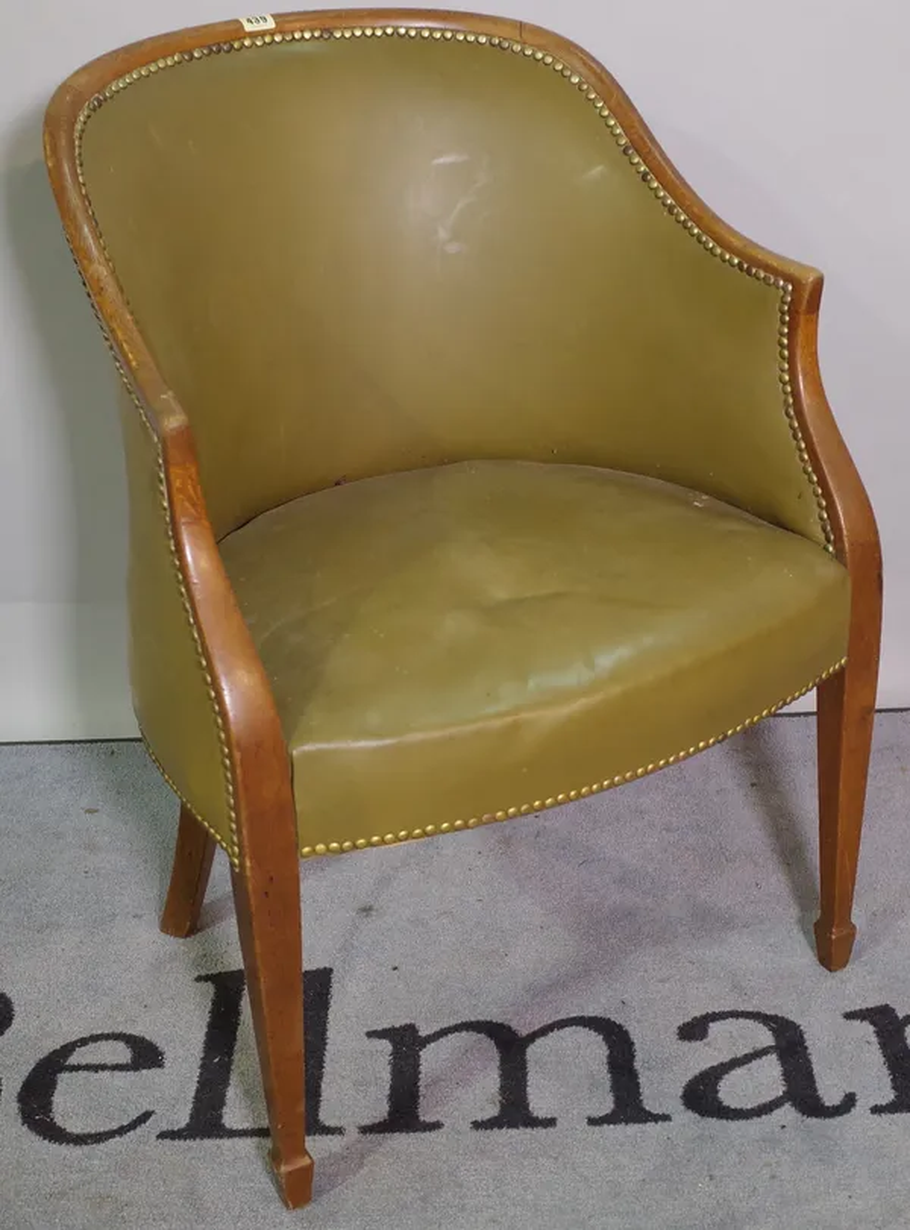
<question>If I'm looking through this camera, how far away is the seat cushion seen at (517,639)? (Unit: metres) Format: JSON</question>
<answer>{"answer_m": 1.840}</answer>
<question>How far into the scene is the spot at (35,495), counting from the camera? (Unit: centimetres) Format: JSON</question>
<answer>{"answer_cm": 239.9}</answer>
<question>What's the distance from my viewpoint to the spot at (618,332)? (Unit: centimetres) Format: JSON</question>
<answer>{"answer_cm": 210.4}</answer>
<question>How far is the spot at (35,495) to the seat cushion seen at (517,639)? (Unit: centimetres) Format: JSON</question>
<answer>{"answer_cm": 76.8}</answer>
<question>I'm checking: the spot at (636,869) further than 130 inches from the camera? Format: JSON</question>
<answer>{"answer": false}</answer>
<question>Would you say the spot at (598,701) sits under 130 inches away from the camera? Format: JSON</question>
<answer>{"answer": true}</answer>
